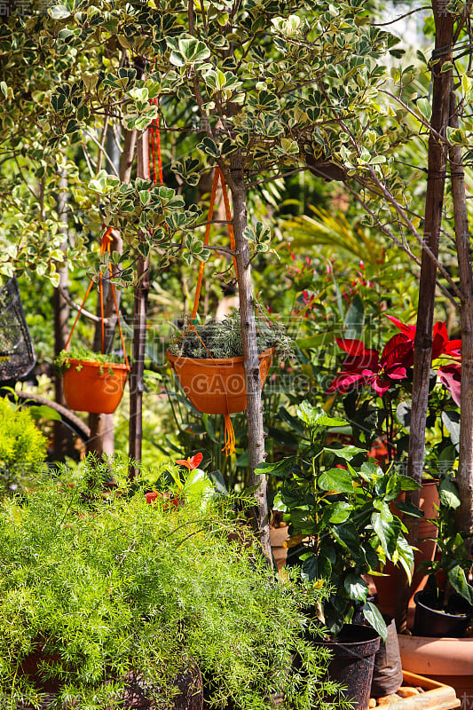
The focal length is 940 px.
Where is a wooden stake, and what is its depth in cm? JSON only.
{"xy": [248, 355], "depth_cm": 216.9}
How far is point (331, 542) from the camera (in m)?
2.085
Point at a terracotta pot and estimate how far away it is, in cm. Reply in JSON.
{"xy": [418, 557], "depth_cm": 245.9}
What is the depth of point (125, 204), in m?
2.014
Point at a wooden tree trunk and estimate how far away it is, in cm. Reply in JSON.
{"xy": [467, 335], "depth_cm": 226.9}
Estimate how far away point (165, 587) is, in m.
1.788
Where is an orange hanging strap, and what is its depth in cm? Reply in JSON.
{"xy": [198, 291], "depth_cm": 212.9}
